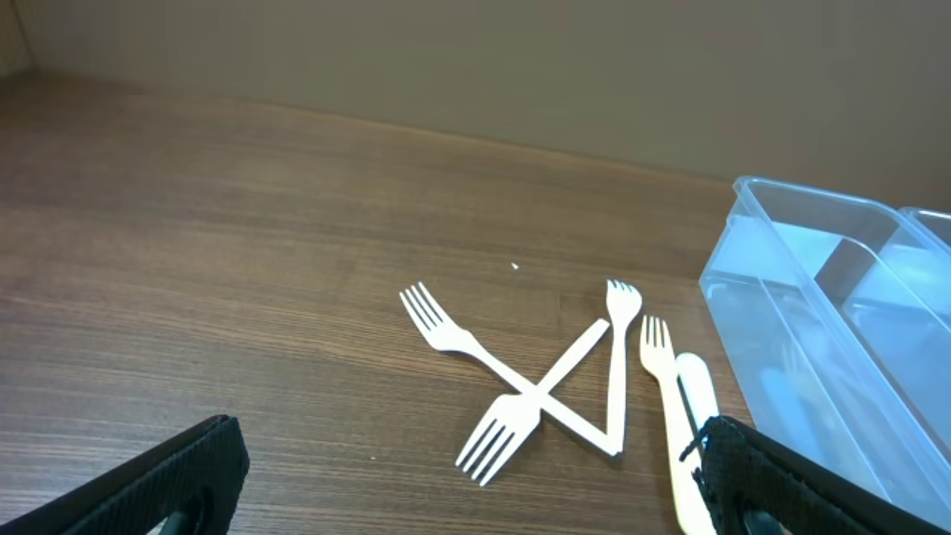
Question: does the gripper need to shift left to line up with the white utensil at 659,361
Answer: No.

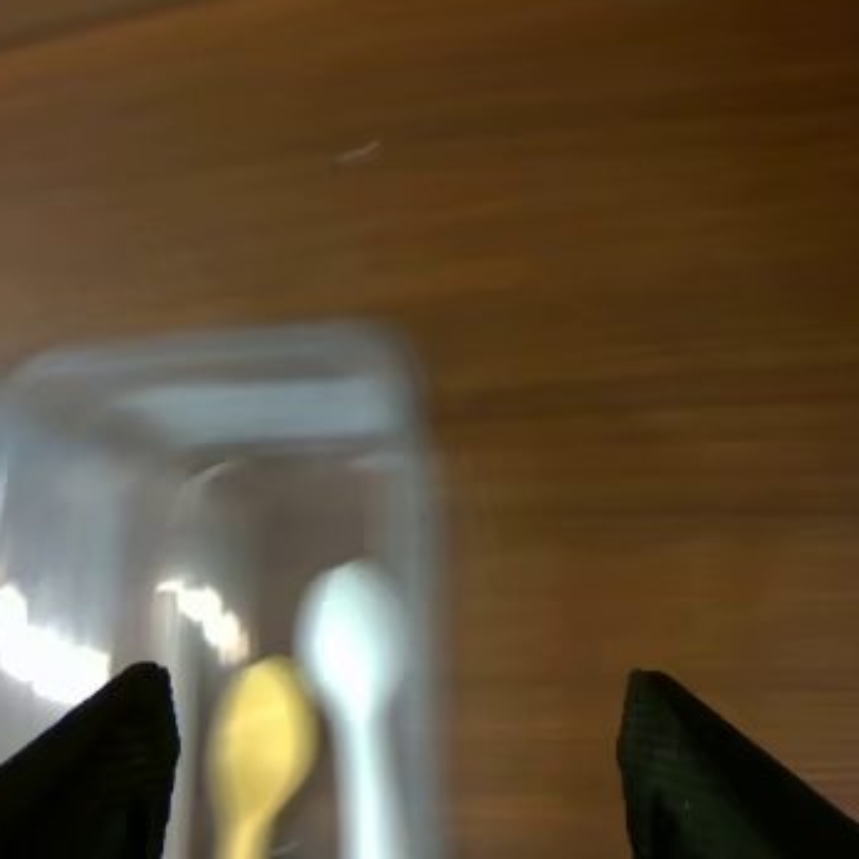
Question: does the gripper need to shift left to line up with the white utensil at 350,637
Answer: Yes.

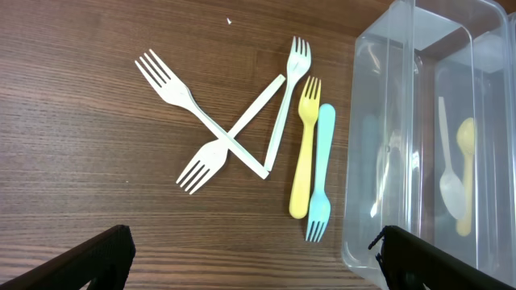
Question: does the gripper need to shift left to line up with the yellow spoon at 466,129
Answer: No.

